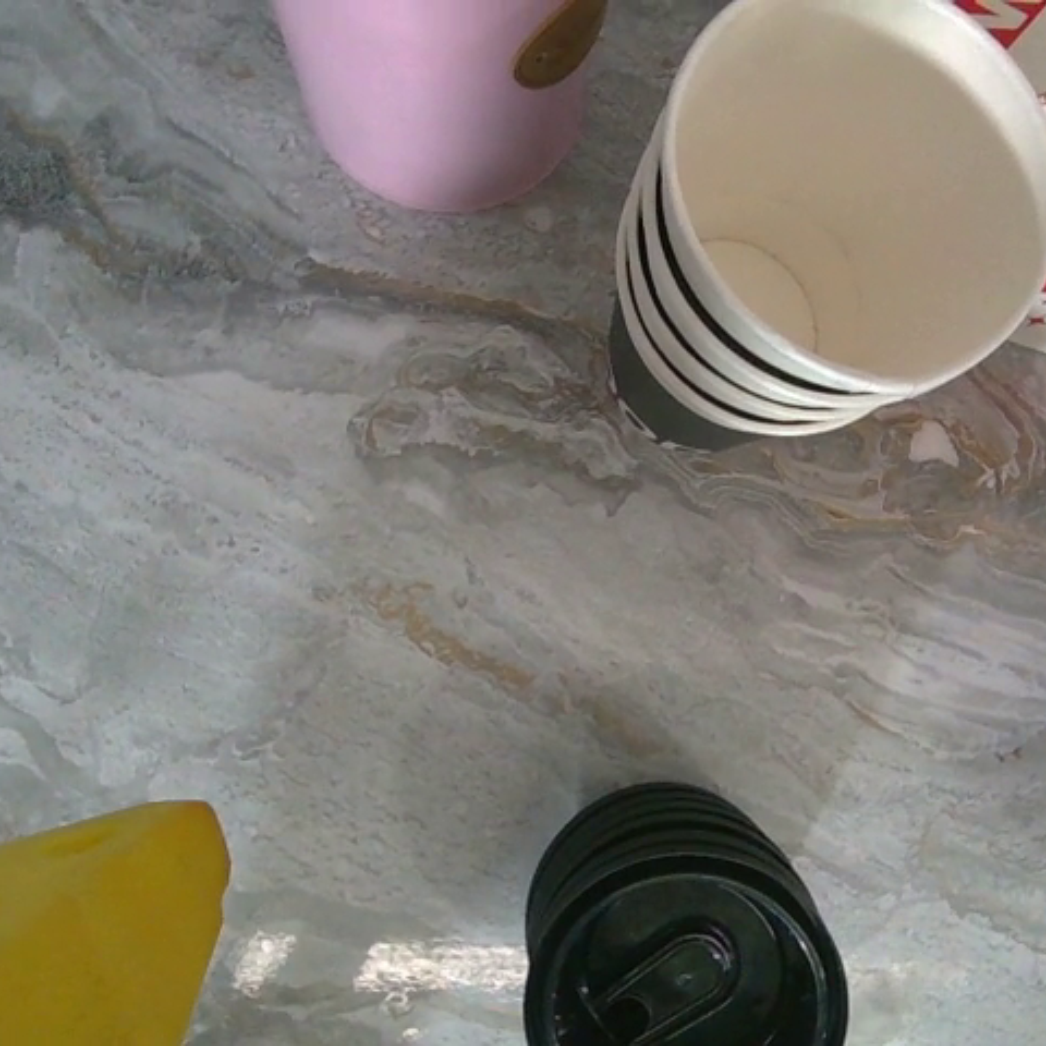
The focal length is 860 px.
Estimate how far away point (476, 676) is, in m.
0.307
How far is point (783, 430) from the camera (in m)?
0.219
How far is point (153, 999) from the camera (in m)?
0.081
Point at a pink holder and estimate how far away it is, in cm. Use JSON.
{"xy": [441, 88], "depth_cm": 24.4}
